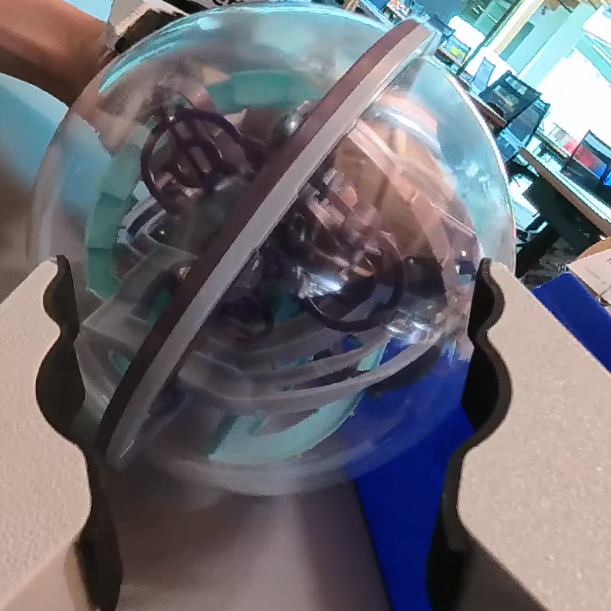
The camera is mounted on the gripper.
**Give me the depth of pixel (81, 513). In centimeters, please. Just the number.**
7.0

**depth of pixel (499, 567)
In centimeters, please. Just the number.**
6.8

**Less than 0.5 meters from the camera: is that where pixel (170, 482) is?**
Yes.

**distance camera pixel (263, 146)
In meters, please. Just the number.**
0.141

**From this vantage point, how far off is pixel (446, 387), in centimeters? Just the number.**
16.3

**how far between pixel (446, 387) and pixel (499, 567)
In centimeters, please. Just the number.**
9.7

